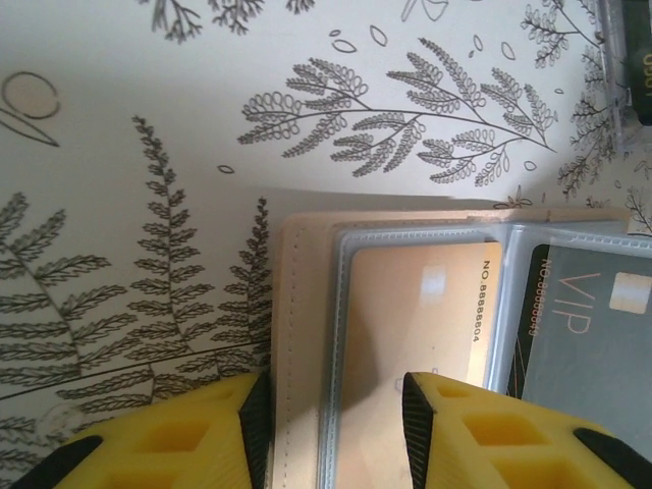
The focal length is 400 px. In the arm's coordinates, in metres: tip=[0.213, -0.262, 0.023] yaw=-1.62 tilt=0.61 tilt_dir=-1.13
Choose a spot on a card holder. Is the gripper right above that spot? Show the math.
Card holder: pixel (301, 337)
Spot straight below the gripper: (335, 388)
Offset right in the picture ≈ -0.009 m
Offset up in the picture ≈ 0.015 m
Picture right, in the arm's axes = (cos(yaw), sin(yaw)) = (cos(-1.62), sin(-1.62)) = (-0.049, -0.999)
Picture up, in the arm's axes = (-sin(yaw), cos(yaw)) = (0.999, -0.049)
Move = offset right × picture right + offset up × picture up = -0.009 × (-0.049, -0.999) + 0.015 × (0.999, -0.049) = (0.015, 0.008) m
New position = tip + move = (0.213, -0.262) + (0.015, 0.008) = (0.228, -0.254) m
Length of the move = √(0.015² + 0.008²) = 0.017 m
Lined up (within 0.02 m)? 0.017 < 0.02, so yes
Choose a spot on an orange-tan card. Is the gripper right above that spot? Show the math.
Orange-tan card: pixel (418, 337)
Spot straight below the gripper: (335, 388)
Offset right in the picture ≈ 0.025 m
Offset up in the picture ≈ 0.008 m
Picture right, in the arm's axes = (cos(yaw), sin(yaw)) = (cos(-1.62), sin(-1.62)) = (-0.049, -0.999)
Picture up, in the arm's axes = (-sin(yaw), cos(yaw)) = (0.999, -0.049)
Move = offset right × picture right + offset up × picture up = 0.025 × (-0.049, -0.999) + 0.008 × (0.999, -0.049) = (0.007, -0.025) m
New position = tip + move = (0.213, -0.262) + (0.007, -0.025) = (0.220, -0.287) m
Length of the move = √(0.007² + (-0.025)²) = 0.026 m
Lined up (within 0.02 m)? 0.026 ≥ 0.02, so no
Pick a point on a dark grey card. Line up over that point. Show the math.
Dark grey card: pixel (596, 337)
Spot straight below the gripper: (335, 388)
Offset right in the picture ≈ 0.072 m
Offset up in the picture ≈ 0.005 m
Picture right, in the arm's axes = (cos(yaw), sin(yaw)) = (cos(-1.62), sin(-1.62)) = (-0.049, -0.999)
Picture up, in the arm's axes = (-sin(yaw), cos(yaw)) = (0.999, -0.049)
Move = offset right × picture right + offset up × picture up = 0.072 × (-0.049, -0.999) + 0.005 × (0.999, -0.049) = (0.001, -0.072) m
New position = tip + move = (0.213, -0.262) + (0.001, -0.072) = (0.214, -0.334) m
Length of the move = √(0.001² + (-0.072)²) = 0.072 m
Already lined up (within 0.02 m)? 0.072 ≥ 0.02, so no
